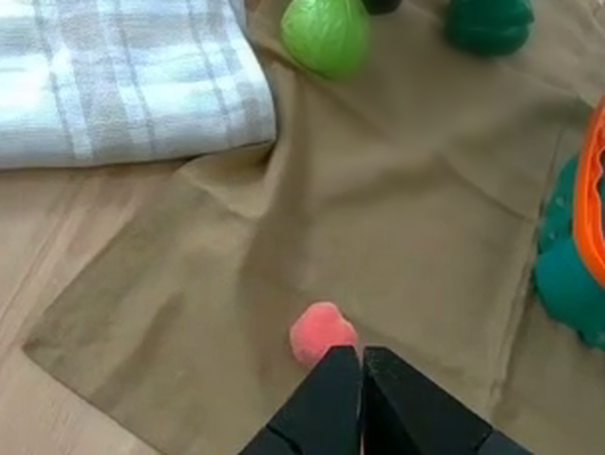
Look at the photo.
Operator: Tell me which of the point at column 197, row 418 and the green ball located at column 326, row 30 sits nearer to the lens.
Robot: point at column 197, row 418
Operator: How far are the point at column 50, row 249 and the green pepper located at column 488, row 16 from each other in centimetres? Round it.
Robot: 30
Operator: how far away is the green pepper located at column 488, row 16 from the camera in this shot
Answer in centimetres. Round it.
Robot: 42
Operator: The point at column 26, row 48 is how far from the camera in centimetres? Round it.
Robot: 31
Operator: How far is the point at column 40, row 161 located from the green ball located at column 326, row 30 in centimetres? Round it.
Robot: 17
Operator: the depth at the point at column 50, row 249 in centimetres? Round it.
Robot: 30
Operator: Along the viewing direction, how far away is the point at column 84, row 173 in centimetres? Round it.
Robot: 32
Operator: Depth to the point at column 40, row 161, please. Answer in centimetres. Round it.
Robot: 30
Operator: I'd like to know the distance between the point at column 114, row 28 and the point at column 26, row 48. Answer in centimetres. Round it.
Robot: 4
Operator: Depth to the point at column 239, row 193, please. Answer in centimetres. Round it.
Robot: 33
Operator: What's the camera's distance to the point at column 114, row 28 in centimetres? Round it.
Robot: 33
